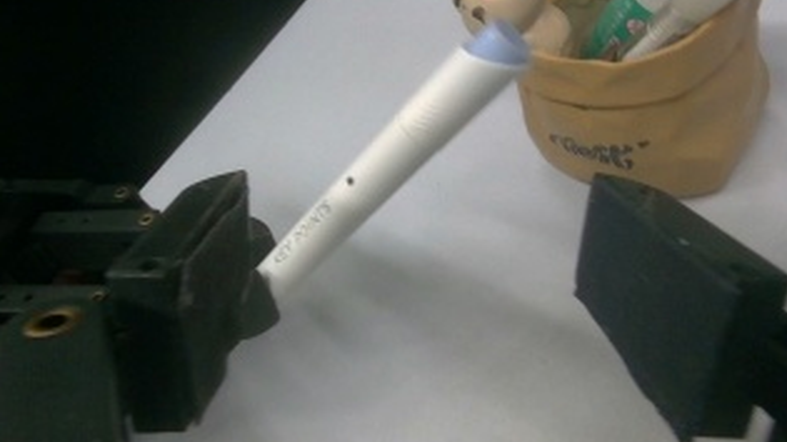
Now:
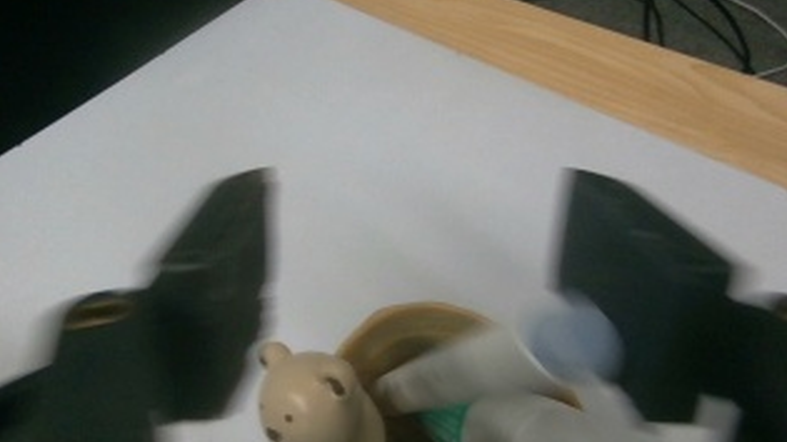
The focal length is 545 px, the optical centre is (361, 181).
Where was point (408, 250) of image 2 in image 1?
hidden
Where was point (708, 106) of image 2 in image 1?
out of view
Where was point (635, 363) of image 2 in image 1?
on the gripper
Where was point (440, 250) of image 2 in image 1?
hidden
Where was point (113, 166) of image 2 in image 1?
[303, 69]
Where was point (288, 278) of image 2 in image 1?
hidden
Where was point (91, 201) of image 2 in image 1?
[294, 95]
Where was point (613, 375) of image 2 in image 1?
on the gripper
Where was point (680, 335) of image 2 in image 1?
on the gripper
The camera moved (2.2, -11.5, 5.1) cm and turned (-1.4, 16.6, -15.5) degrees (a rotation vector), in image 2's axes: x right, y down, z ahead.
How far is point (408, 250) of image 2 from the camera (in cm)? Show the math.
In image 1: hidden, so can't triangulate
Depth ≈ 27.2 cm
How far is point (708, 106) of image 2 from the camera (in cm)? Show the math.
In image 1: out of view, so can't triangulate
Depth ≈ 32.4 cm
